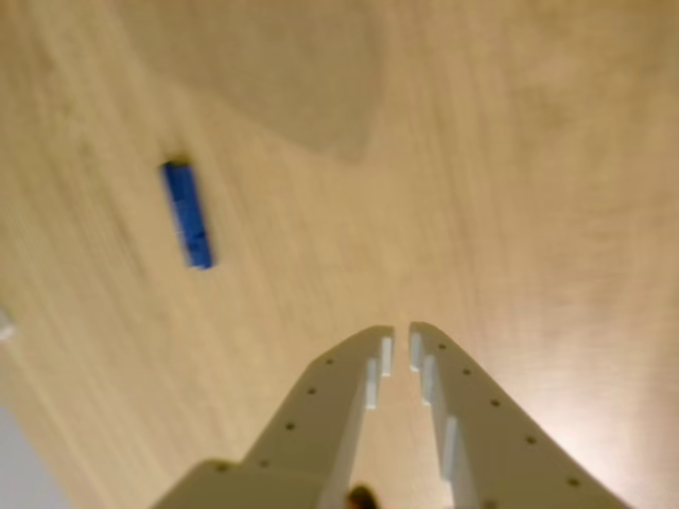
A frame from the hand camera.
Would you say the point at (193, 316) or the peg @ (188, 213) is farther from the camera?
Farther: the point at (193, 316)
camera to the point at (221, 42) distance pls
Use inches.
Roughly 6.6 in from the viewpoint.
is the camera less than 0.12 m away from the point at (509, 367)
no
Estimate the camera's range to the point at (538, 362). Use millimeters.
Approximately 192 mm.
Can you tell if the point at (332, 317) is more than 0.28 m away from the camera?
no
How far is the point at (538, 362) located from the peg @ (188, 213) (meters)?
Around 0.164 m, point to point.
